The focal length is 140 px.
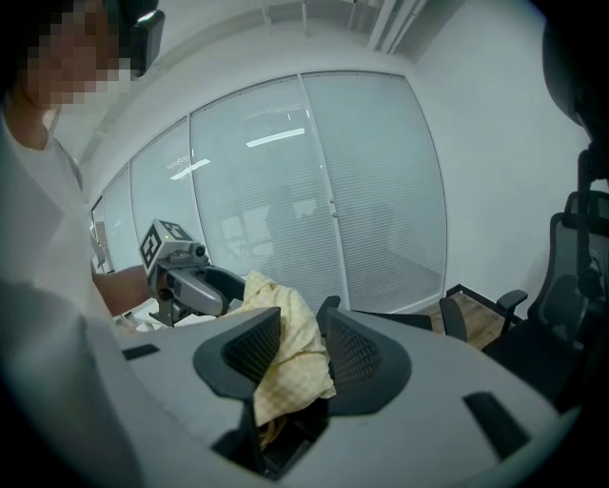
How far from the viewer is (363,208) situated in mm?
1037

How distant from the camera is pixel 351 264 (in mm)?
1115

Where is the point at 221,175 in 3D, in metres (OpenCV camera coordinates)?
(-0.687, -0.544, 1.024)

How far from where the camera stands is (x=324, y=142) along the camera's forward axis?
0.959 meters

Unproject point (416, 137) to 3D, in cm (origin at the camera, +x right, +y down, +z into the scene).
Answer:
(97.5, -91.2, 90.2)

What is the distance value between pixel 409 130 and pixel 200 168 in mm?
1859

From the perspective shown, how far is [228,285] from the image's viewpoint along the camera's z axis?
9.39 inches

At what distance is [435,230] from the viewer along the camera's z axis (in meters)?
1.037

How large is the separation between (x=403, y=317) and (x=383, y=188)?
0.914 meters

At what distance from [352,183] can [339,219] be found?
11.58 inches

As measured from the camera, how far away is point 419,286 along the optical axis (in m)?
1.136

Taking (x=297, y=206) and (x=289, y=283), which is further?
(x=289, y=283)

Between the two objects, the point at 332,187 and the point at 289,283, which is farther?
the point at 289,283

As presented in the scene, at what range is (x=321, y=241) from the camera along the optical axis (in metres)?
1.090

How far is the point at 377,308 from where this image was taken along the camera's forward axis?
1.183 meters

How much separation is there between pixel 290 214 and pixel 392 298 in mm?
1177
